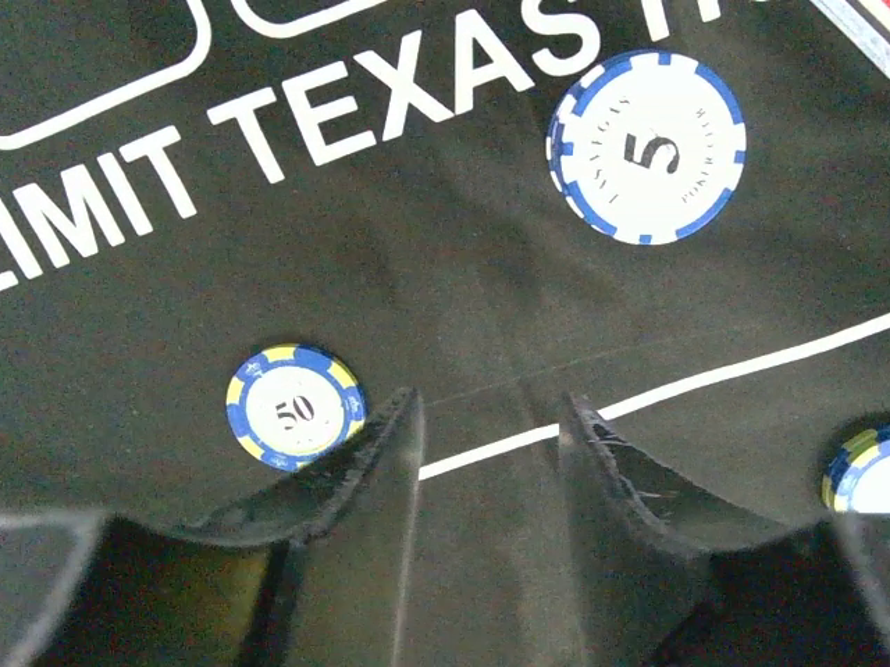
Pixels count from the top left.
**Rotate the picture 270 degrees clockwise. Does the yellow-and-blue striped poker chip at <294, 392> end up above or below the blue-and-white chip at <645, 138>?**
below

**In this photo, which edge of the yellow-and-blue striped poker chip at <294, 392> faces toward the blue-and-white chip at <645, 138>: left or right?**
right

